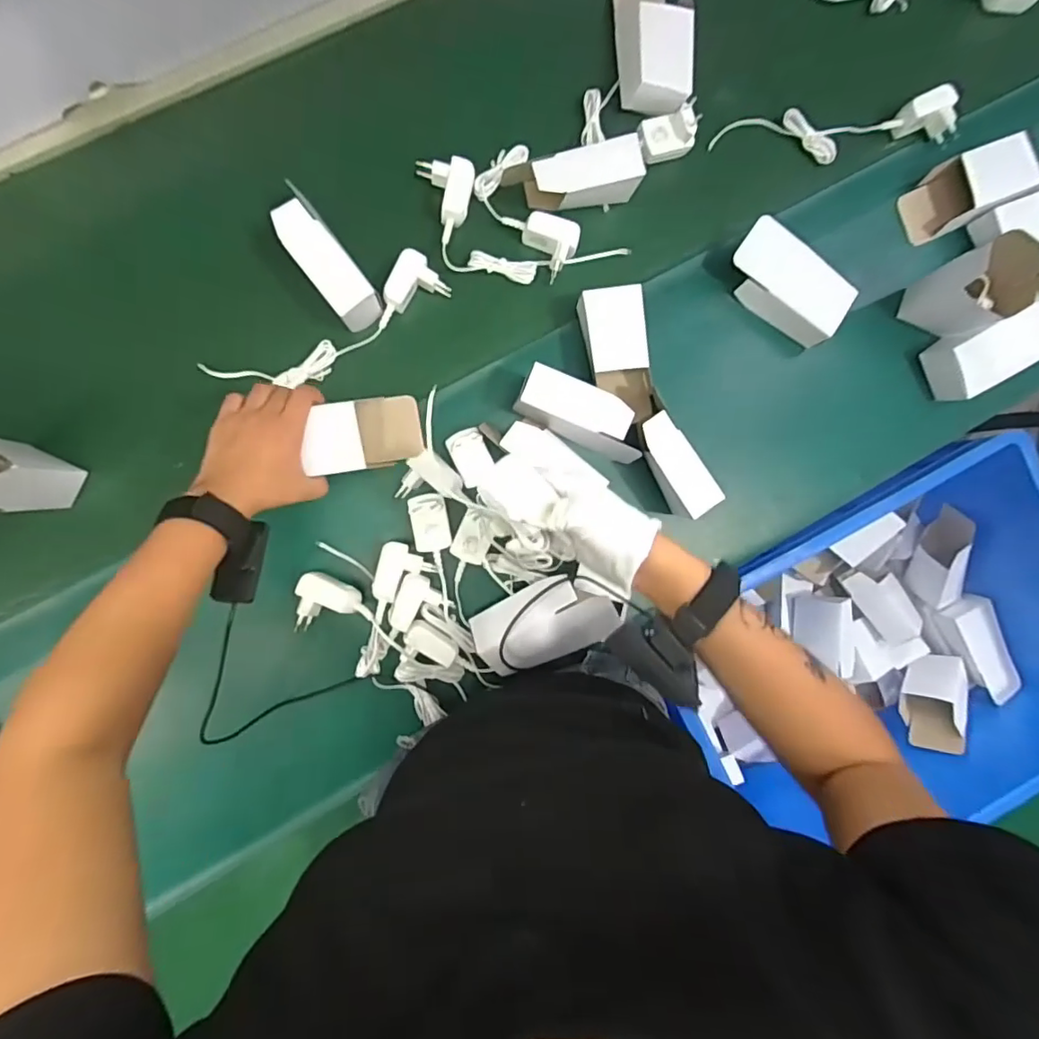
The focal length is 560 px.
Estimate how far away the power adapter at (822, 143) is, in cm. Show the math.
Edge pixels: (706, 150), (957, 112)
Real span ≈ 29.7 cm
Span in pixels = √((957 − 706)² + (150 − 112)²) = 254 px
Depth = focal length × real span / span in pixels = 560 × 29.7 / 254 = 65.5 cm
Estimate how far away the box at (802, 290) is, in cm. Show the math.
Edge pixels: (738, 246), (838, 328)
Real span ≈ 14.8 cm
Span in pixels = √((838 − 738)² + (328 − 246)²) = 129 px
Depth = focal length × real span / span in pixels = 560 × 14.8 / 129 = 64.2 cm
